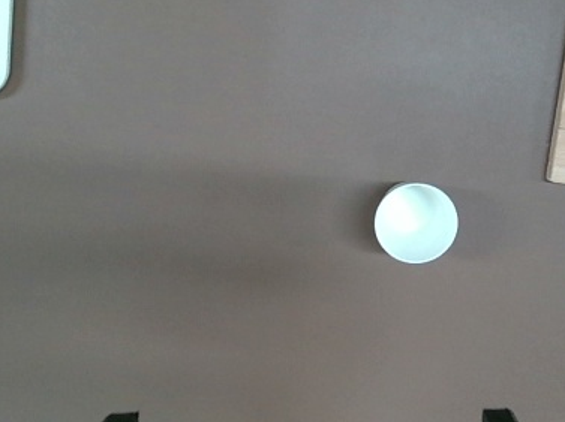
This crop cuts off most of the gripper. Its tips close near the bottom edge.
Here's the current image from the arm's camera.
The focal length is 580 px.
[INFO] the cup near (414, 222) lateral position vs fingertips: 7.5 centimetres to the right
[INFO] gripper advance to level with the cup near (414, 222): 38.2 centimetres
